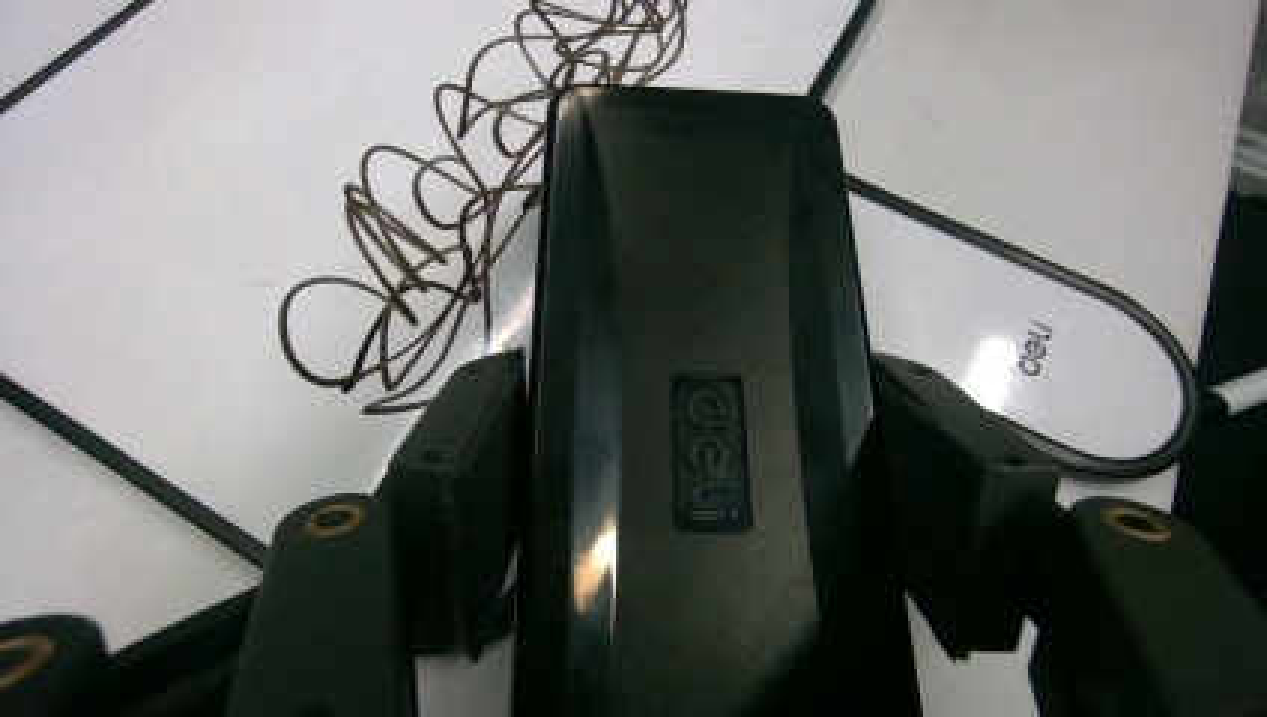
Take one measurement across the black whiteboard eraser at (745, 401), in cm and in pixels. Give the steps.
Physical span: about 4.3 cm
Endpoints: (533, 401), (871, 401)
Span in pixels = 871 - 533 = 338 px
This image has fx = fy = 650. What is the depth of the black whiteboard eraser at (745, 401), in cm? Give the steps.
Depth = focal length * physical span / span in pixels = 650 * 4.3 / 338 = 8.3 cm
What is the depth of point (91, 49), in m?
0.16
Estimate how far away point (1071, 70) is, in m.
0.17
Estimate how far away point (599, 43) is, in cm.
16.0
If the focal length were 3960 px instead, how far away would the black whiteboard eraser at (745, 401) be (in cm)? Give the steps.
Depth = focal length * physical span / span in pixels = 3960 * 4.3 / 338 = 50.4 cm
